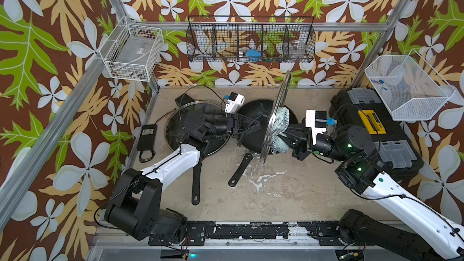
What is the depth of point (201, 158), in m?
0.643
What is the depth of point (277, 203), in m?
0.832
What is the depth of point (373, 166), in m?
0.517
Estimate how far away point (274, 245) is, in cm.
74.8
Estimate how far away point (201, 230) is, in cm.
76.5
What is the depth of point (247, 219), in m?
0.795
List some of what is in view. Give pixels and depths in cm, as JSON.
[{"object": "black base rail", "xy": [327, 233], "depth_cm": 75.7}, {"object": "white mesh basket", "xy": [411, 89], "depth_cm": 83.4}, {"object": "black wire basket", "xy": [239, 40], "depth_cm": 99.2}, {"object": "black power adapter", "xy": [147, 138], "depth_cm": 100.0}, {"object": "white wire basket", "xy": [133, 53], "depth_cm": 87.3}]
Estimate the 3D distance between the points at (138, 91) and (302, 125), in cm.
90.8
